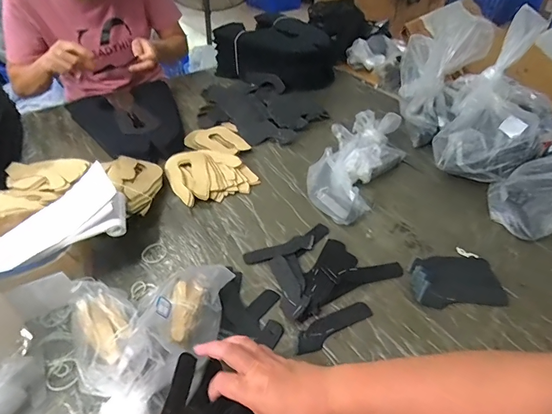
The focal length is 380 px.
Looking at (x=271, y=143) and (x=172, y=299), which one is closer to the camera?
(x=172, y=299)

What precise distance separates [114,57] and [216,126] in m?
0.401

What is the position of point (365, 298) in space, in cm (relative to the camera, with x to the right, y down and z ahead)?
(13.0, 13.3, 54.5)

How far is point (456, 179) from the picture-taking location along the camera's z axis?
73.8cm

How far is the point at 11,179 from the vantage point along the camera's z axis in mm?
741

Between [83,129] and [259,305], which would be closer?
[259,305]

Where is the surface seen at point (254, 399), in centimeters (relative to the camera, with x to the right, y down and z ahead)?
(-2.2, 19.2, 37.3)

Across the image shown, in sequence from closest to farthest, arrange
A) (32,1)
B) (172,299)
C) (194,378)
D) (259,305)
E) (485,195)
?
(194,378) < (172,299) < (259,305) < (485,195) < (32,1)

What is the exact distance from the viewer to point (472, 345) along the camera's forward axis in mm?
484

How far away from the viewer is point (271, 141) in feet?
2.832

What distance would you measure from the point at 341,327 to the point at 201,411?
0.212 metres

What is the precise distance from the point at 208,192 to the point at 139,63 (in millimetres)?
416

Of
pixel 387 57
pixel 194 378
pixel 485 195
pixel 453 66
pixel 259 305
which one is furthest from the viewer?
pixel 387 57

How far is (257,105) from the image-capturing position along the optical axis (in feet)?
3.017

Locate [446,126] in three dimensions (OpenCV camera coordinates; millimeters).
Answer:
(347, -163, 761)

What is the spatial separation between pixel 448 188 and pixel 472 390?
0.472m

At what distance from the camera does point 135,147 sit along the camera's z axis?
2.638ft

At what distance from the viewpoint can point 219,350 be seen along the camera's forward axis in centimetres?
41.0

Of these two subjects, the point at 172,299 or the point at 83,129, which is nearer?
the point at 172,299

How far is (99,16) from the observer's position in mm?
970

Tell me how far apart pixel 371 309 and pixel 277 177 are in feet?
1.134

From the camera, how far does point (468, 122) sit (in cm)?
69.8

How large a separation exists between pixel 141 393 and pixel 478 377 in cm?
34.2
